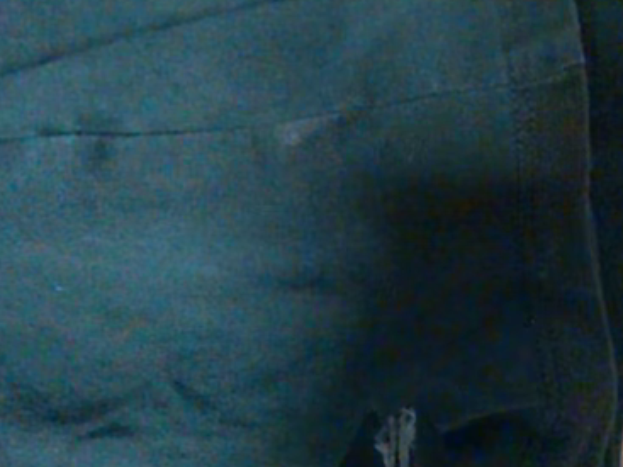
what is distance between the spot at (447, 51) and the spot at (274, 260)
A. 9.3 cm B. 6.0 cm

B

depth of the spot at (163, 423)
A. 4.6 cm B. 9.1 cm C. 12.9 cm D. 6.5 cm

C

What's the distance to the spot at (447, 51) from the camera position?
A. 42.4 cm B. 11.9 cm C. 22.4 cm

B

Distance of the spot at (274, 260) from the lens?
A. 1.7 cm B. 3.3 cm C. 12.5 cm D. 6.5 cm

C

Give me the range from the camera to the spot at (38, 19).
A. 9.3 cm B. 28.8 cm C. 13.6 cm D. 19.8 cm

C

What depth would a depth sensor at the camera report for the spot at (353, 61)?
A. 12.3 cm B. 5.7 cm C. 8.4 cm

A

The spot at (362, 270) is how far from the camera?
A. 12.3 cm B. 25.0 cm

A

